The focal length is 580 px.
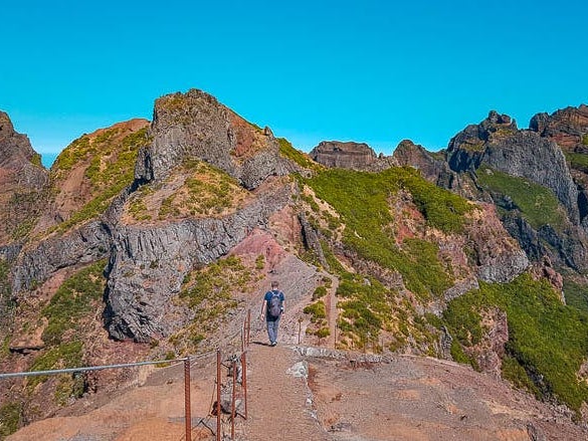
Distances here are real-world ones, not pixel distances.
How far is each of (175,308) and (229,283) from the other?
10.3 ft

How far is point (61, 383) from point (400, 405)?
850 inches

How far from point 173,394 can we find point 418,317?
18.4 meters

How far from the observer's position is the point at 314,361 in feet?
68.6

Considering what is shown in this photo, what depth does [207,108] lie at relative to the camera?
140 feet

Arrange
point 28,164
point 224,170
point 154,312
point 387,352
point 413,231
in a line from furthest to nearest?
point 28,164, point 413,231, point 224,170, point 154,312, point 387,352

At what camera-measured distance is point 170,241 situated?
33344mm

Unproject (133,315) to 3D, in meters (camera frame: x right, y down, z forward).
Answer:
(-8.52, 5.06, 31.10)

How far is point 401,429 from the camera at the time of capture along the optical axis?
16.3 metres

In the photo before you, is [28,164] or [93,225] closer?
[93,225]

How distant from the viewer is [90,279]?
40490 mm

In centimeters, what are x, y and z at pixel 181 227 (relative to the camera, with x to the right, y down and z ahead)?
(-649, 41, 3377)

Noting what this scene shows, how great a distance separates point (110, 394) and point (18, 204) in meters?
44.9

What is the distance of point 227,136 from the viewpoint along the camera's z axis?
43.7 metres

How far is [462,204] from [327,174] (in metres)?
13.3

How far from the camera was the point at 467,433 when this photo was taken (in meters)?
16.5

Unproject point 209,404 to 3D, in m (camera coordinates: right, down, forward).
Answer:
(-2.37, 5.18, 16.46)

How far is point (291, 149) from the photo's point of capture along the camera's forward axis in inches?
2385

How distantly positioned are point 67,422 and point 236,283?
15366 millimetres

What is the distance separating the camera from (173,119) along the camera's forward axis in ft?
135

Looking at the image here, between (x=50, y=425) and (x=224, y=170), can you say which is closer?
(x=50, y=425)

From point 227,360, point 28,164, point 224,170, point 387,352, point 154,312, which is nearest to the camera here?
point 227,360

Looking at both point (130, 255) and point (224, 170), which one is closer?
point (130, 255)
